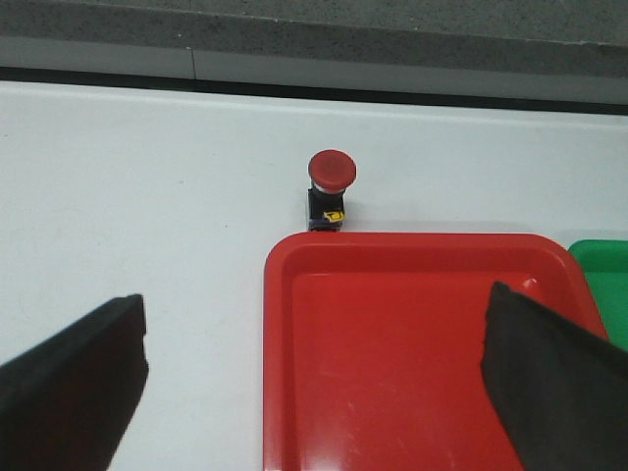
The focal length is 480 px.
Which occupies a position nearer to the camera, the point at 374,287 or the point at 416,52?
the point at 374,287

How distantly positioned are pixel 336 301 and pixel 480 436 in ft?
0.467

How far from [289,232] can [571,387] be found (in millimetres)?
364

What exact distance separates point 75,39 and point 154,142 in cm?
11.7

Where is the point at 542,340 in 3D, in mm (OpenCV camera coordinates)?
(38, 21, 80)

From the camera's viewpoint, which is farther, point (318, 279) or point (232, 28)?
point (232, 28)

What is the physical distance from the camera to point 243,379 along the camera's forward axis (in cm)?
35.8

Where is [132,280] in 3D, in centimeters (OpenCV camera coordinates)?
(-14.8, 5.4, 39.2)

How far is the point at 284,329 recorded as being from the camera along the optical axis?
0.352 m

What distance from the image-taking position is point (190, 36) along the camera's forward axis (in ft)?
1.484

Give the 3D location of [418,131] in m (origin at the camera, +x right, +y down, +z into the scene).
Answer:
(0.112, -0.088, 0.519)

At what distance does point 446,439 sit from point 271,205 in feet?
0.779

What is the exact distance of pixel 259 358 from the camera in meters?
0.368

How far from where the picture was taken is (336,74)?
505 mm

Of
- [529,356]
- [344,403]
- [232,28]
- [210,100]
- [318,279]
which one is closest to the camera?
[529,356]

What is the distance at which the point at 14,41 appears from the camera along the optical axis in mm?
457

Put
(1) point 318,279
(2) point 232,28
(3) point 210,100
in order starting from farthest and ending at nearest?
(3) point 210,100 > (2) point 232,28 > (1) point 318,279

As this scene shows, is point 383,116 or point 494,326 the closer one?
point 494,326

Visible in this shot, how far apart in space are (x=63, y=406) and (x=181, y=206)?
37.6 centimetres

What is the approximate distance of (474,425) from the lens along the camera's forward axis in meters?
0.355

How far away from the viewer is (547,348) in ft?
0.259

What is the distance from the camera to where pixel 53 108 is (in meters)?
0.478

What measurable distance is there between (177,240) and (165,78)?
0.195 m
